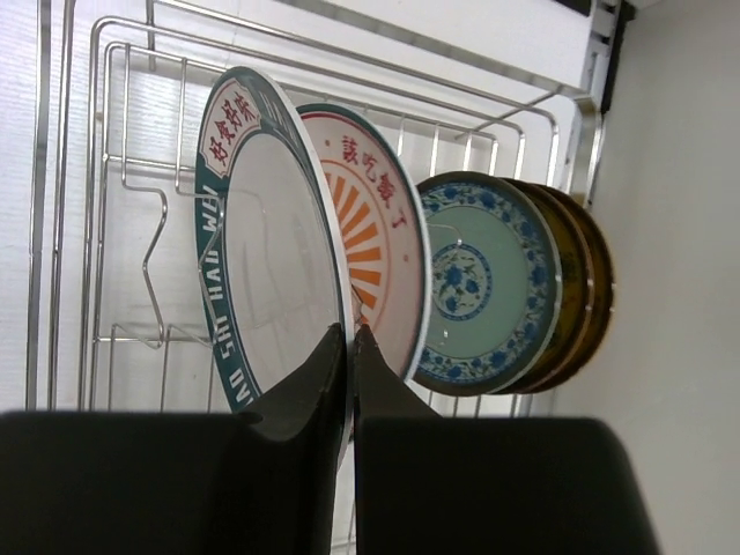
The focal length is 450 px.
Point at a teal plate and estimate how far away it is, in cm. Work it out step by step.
Location: (497, 283)
Edge pixels: (486, 392), (491, 177)
Span in pixels = sqrt((491 - 486)**2 + (392 - 177)**2) = 215 px
Physical span ~ 13.9 cm
Distance from the camera = focal length * physical span / span in pixels = 450 * 13.9 / 215 = 29.1 cm
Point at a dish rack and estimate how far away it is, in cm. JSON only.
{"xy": [121, 323], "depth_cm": 29.8}
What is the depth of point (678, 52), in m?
0.448
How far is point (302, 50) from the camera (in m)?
0.315
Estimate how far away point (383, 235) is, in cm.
21.3
